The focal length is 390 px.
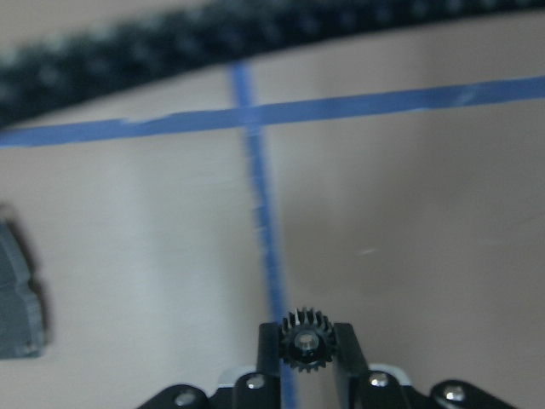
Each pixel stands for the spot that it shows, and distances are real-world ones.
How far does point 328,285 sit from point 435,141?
3.43 inches

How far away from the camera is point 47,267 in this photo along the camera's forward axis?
211 mm

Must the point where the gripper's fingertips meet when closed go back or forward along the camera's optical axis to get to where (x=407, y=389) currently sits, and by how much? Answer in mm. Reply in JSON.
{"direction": "back", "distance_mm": 53}

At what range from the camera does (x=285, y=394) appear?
0.11m

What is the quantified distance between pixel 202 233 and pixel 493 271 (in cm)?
14.6

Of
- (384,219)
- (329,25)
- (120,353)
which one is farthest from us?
(120,353)

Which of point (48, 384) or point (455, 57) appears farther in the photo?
point (48, 384)

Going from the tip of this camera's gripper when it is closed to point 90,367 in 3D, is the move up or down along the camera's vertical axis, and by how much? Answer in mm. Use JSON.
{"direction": "down", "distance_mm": 34}

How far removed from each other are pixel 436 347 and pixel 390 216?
7.5 cm

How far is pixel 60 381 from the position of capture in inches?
8.92

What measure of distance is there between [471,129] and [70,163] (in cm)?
19.3

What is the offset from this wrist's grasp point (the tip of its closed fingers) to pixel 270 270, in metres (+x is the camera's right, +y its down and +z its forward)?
(-0.015, -0.024, 0.043)

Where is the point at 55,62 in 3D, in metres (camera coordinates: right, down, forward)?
(-0.100, -0.065, 0.180)

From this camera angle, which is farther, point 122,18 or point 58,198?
point 58,198

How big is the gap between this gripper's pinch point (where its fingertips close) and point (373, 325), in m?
0.06

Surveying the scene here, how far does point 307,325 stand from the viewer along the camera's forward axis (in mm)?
149

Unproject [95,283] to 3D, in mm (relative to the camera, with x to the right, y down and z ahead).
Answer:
(-96, 41, 211)

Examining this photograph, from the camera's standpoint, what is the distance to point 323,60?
0.18 metres

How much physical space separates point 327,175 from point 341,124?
0.082 ft

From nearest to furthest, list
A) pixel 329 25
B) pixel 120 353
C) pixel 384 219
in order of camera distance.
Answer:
pixel 329 25, pixel 384 219, pixel 120 353

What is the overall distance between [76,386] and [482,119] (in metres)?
0.26

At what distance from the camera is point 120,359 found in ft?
0.72

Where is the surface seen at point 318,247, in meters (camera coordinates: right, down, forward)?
(0.022, 0.021, 0.199)

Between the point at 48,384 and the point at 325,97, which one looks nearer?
the point at 325,97

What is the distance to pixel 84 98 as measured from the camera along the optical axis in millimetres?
188

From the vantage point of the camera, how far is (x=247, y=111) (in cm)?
18.6

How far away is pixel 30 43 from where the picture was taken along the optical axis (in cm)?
18.3
